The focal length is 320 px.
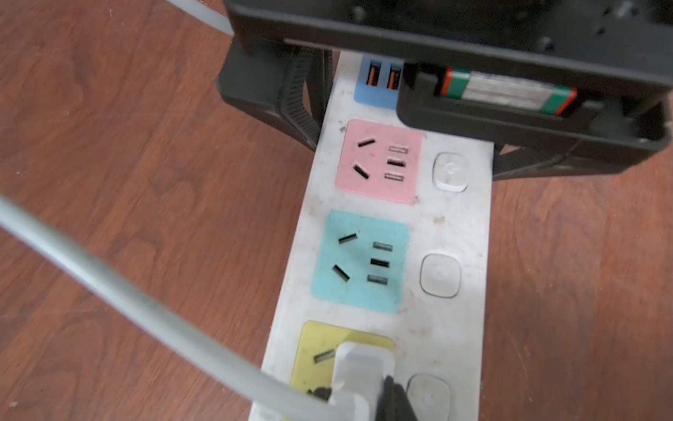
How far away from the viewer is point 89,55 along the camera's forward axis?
20.1cm

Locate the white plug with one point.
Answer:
(358, 369)

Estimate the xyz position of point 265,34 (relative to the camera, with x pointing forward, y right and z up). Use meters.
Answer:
(0.079, -0.016, 0.039)

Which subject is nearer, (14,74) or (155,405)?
(155,405)

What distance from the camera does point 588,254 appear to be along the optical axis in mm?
149

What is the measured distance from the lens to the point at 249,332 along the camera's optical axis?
0.143 meters

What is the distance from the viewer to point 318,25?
0.237 feet

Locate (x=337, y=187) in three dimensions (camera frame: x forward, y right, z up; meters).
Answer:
(0.129, 0.001, 0.008)

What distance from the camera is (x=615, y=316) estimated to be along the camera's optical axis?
13.8cm

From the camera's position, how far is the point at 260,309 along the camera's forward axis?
14.7 centimetres

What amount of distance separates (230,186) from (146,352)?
7.8cm

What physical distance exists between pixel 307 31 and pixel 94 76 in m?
0.180

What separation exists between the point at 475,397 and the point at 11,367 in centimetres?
18.8

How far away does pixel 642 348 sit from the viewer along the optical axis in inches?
5.24

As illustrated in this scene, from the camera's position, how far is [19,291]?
154 mm

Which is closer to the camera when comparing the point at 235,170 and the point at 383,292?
the point at 383,292

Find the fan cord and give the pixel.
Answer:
[118, 285]

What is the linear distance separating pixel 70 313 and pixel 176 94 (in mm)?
114

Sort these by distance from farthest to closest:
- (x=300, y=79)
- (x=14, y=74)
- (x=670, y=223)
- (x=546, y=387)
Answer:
(x=14, y=74) → (x=670, y=223) → (x=546, y=387) → (x=300, y=79)
